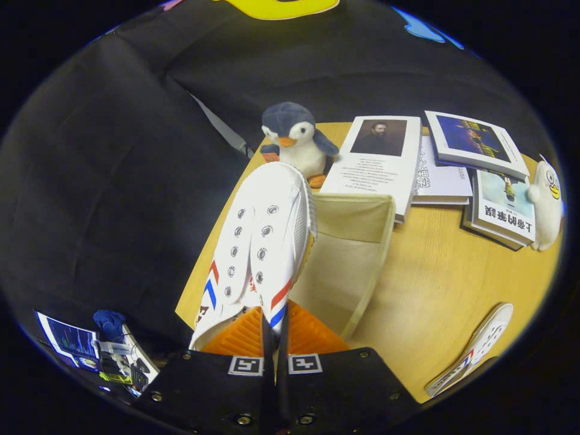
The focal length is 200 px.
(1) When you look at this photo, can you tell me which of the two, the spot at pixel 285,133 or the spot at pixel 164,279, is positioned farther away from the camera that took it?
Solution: the spot at pixel 164,279
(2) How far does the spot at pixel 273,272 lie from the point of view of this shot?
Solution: 0.121 m
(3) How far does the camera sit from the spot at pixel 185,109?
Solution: 0.719 m
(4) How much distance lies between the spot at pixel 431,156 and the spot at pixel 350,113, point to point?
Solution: 0.393 m
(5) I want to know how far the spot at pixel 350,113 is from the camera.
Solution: 0.578 m
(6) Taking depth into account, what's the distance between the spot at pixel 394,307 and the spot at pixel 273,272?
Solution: 0.277 m
